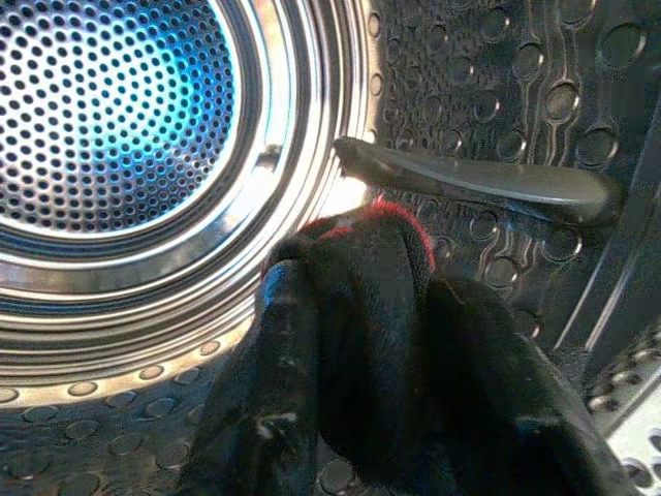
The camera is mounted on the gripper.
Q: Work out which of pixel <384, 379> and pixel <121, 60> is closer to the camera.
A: Pixel <384, 379>, by the look of it.
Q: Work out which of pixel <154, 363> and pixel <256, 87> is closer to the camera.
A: Pixel <154, 363>, by the look of it.
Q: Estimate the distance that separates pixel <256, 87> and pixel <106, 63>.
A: Roughly 6.3 inches in a straight line.
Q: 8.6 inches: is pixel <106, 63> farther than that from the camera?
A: Yes
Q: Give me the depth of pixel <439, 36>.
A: About 15.2 inches.
